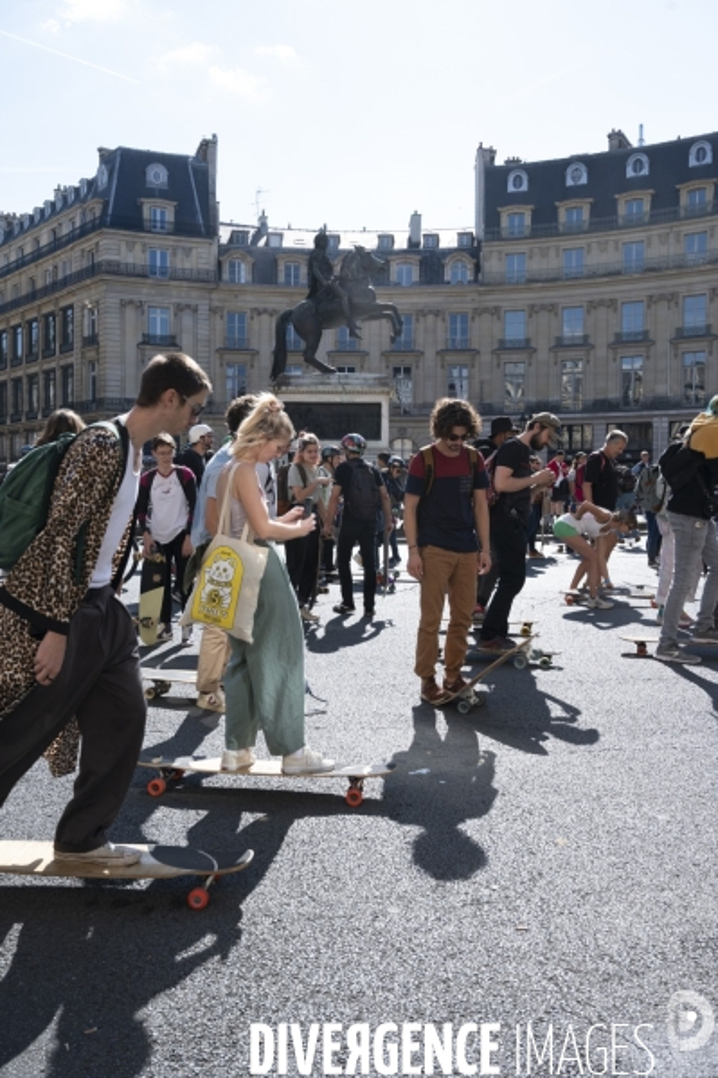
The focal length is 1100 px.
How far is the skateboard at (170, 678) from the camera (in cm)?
733.2
